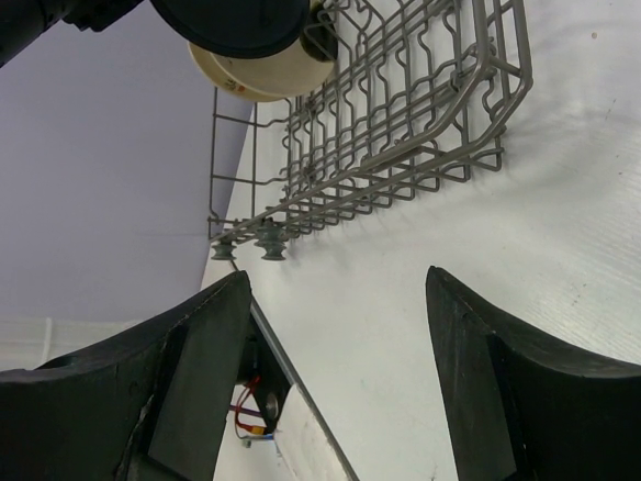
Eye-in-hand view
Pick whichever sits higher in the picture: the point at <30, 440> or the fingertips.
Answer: The fingertips are higher in the picture.
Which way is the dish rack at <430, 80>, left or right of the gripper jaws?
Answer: From what I can see, right.
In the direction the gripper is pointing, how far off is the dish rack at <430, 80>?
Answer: About 9.2 in, forward only.
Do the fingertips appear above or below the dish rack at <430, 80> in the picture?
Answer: In the picture, the fingertips are below the dish rack at <430, 80>.
